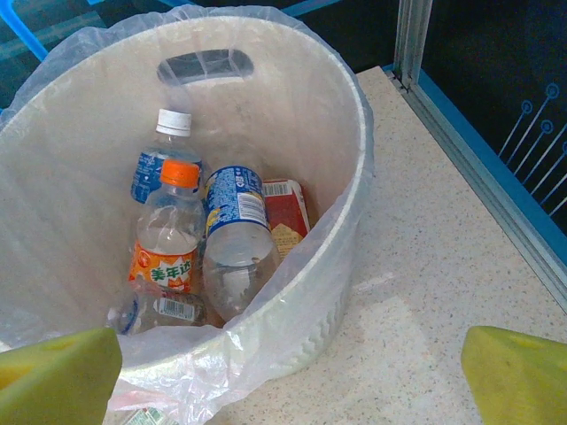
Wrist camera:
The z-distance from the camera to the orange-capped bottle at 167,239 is 28.0 cm.
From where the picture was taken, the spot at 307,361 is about 38.4 cm away.
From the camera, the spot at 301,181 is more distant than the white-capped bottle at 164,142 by 6.7 cm.
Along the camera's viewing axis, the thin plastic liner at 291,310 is 15.3 cm out.
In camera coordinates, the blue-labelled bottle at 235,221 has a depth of 27.8 cm.
